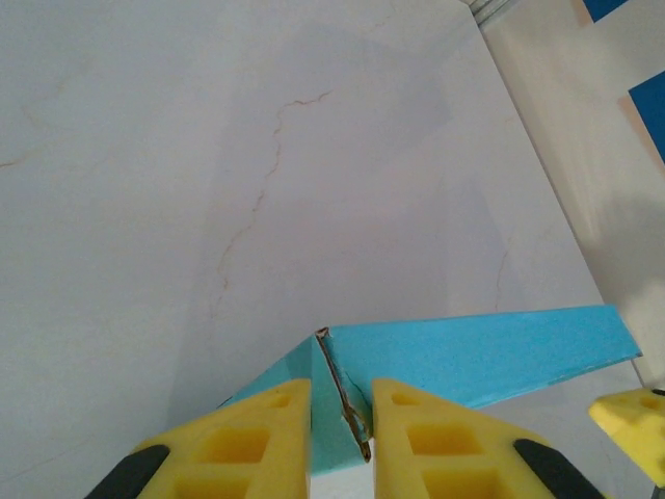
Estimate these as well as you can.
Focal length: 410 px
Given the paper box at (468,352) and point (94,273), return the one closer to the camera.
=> the paper box at (468,352)
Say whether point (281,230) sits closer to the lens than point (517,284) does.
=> yes
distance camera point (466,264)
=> around 37.9 centimetres
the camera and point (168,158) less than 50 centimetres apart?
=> yes
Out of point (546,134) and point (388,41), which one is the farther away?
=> point (546,134)
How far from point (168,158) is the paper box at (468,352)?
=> around 18.4 centimetres
